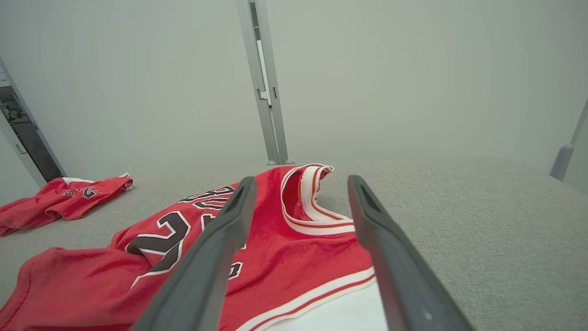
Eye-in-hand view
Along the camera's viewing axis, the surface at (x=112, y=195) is 45.2 centimetres out.
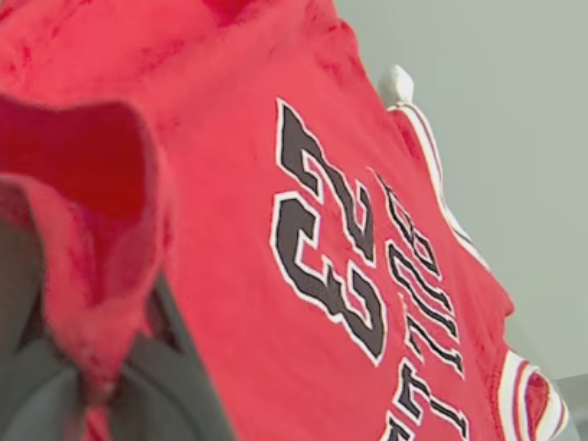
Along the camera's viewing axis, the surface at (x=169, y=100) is 21.3 centimetres out.
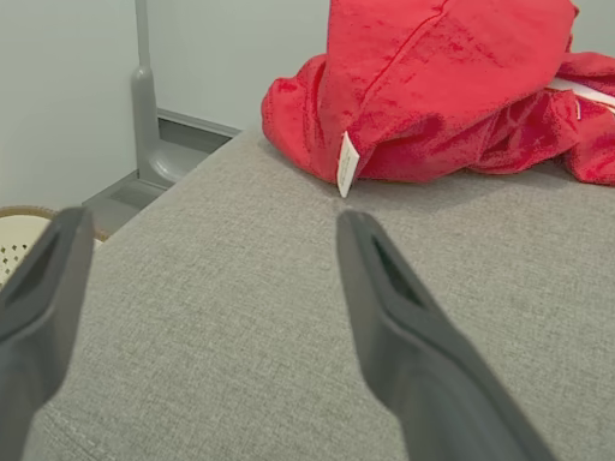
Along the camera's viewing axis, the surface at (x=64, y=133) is 72.3 centimetres out.
